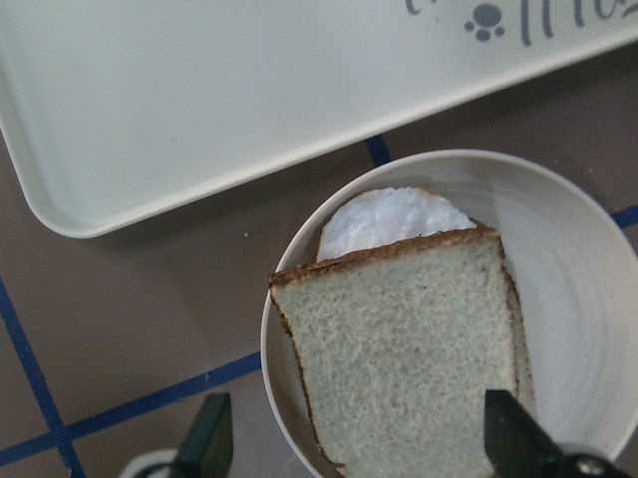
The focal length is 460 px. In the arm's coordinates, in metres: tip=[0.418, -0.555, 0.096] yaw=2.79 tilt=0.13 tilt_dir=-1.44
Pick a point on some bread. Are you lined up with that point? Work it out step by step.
Bread: at (409, 349)
Where the gripper would land: (354, 360)
Offset right in the image ≈ 0.026 m
Offset up in the image ≈ 0.005 m
Image right, in the arm's axes = (cos(yaw), sin(yaw)) = (cos(2.79), sin(2.79)) = (-0.939, 0.344)
Image up, in the arm's axes = (-sin(yaw), cos(yaw)) = (-0.344, -0.939)
Move = offset right · image right + offset up · image up = 0.026 · (-0.939, 0.344) + 0.005 · (-0.344, -0.939) = (-0.026, 0.004) m
New position = tip + move = (0.418, -0.555) + (-0.026, 0.004) = (0.392, -0.551) m
Length of the move = √((-0.026)² + 0.004²) = 0.026 m
Lined up (within 0.02 m)? 0.026 ≥ 0.02, so no
